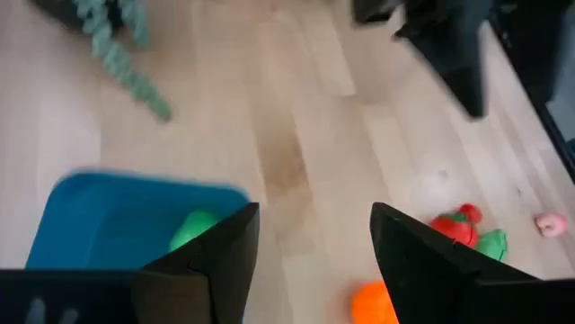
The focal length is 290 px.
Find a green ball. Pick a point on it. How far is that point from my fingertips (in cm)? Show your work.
Where the fingertips would meet: at (317, 216), depth ≈ 11.0 cm
Green ball: at (200, 220), depth ≈ 22.3 cm
Ahead = object depth - fingertip depth = 22.3 - 11.0 = 11.3 cm
Right of the fingertips ≈ -7.9 cm
Down from the fingertips ≈ 2.3 cm
Straight-line distance = √(ahead² + right² + down²) = √(11.3² + (-7.9)² + 2.3²) = 14.0 cm
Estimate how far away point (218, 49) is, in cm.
33.3
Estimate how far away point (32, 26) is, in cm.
27.8
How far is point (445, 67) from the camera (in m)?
0.19
